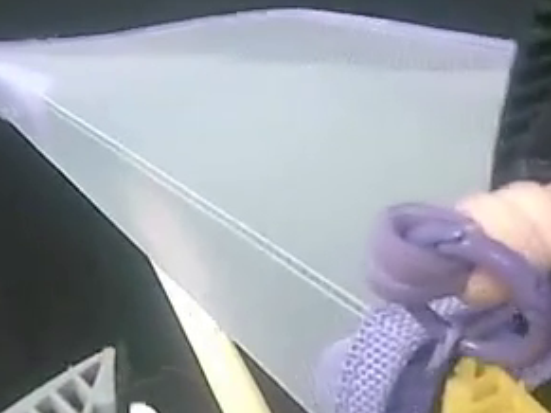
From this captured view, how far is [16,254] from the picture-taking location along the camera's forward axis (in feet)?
0.948

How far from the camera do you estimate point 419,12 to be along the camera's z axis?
36.5 cm

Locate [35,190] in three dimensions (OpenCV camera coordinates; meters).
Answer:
(-0.088, -0.006, 0.310)

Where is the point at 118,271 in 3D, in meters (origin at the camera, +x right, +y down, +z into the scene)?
(-0.052, 0.022, 0.281)

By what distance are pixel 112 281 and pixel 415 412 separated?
0.538 feet

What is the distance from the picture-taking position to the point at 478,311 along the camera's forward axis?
12.3cm

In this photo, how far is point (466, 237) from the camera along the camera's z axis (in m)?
0.115

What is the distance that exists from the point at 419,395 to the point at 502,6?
265 mm

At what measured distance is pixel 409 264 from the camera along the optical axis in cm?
11.7

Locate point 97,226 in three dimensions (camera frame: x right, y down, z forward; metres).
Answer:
(-0.062, 0.007, 0.295)

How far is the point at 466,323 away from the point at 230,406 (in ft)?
0.417

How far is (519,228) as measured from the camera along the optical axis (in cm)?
11.6

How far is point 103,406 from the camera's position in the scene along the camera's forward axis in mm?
117

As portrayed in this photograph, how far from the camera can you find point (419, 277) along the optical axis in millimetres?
118

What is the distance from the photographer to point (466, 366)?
0.126m
